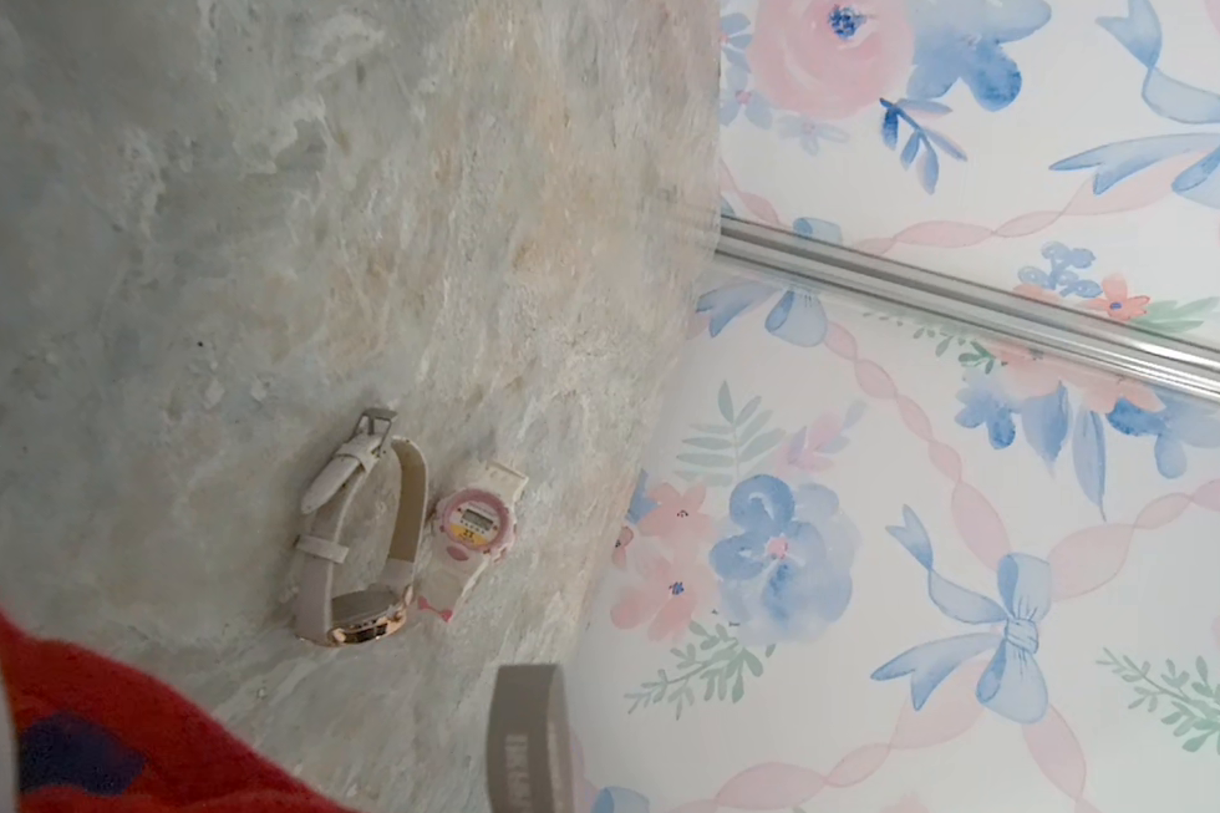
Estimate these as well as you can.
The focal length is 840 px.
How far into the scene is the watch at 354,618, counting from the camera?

26.1 cm

